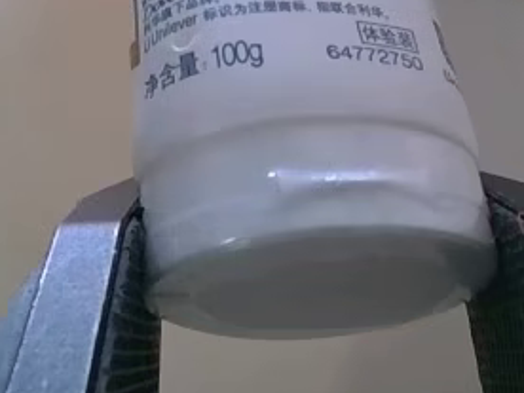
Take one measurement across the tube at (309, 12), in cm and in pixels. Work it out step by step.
Actual size ≈ 3.9 cm
Endpoints: (136, 28), (431, 1)
Size in the image = √((431 - 136)² + (28 - 1)²) = 296 px
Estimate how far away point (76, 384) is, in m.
0.06
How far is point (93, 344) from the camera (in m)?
0.06
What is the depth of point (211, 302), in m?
0.08
